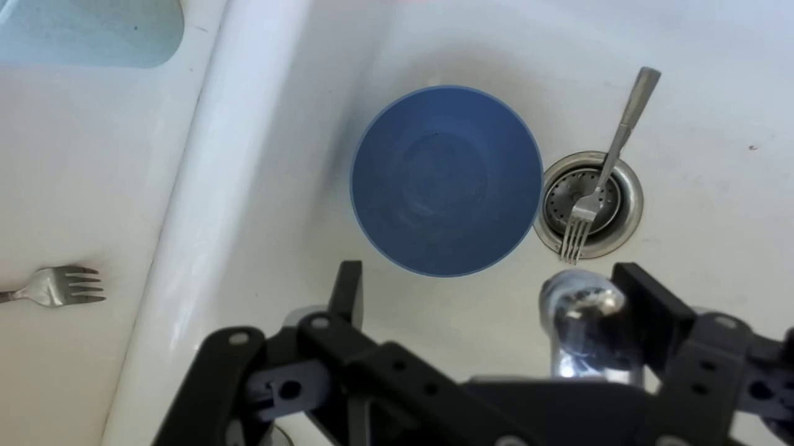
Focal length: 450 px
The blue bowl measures 17.1 centimeters across.
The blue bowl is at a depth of 46.5 centimeters.
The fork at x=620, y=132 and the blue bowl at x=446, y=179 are 17.8 centimeters apart.
